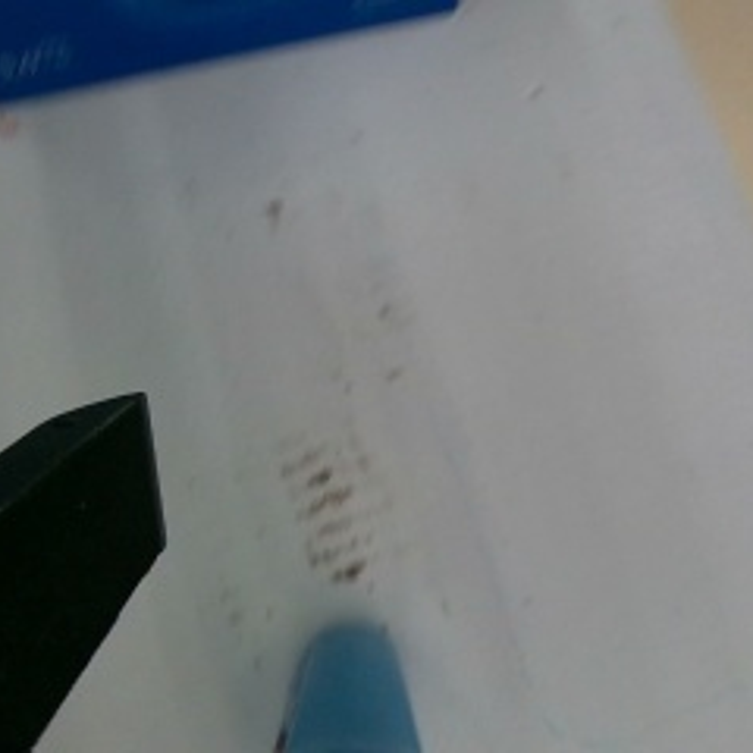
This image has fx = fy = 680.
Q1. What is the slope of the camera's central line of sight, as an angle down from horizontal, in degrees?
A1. 80°

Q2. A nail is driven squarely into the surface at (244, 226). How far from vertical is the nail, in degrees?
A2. 0°

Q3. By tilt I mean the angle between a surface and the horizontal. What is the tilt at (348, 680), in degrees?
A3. 87°

